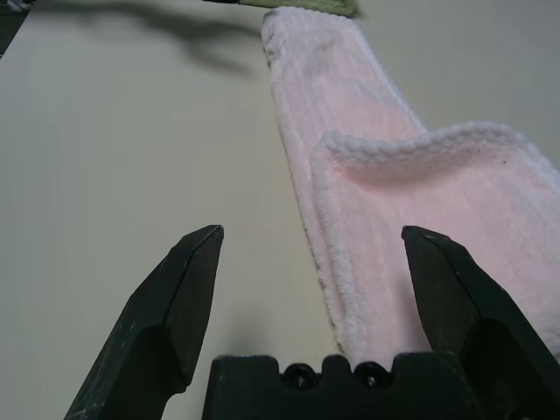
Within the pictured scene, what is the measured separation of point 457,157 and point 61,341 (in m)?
0.206

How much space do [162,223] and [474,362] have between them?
0.153 m

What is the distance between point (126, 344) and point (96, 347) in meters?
0.087

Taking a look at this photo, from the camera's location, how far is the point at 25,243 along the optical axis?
0.163 m

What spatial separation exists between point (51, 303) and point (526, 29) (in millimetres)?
685

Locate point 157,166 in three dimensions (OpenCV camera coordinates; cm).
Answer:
(-7.2, -2.7, 21.0)

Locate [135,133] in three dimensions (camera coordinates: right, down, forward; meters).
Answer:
(-0.093, -0.052, 0.226)

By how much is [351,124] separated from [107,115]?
17.4 cm

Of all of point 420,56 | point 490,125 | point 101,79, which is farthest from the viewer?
point 420,56

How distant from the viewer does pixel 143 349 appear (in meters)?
0.072

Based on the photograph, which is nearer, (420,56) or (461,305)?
(461,305)

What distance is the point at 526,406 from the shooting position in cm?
6.6

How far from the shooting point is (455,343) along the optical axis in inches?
3.32

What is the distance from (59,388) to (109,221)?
80 millimetres

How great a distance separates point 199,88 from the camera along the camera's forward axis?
27.3cm

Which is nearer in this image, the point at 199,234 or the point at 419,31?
the point at 199,234

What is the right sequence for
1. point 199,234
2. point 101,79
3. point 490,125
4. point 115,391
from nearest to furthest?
point 115,391 → point 199,234 → point 490,125 → point 101,79

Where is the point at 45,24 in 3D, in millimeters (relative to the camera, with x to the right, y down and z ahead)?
(-201, -163, 295)

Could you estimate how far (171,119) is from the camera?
242 millimetres

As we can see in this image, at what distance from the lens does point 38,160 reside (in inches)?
7.73

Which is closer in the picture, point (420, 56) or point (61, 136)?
point (61, 136)

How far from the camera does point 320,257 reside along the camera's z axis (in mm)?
177

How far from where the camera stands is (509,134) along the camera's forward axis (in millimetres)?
178
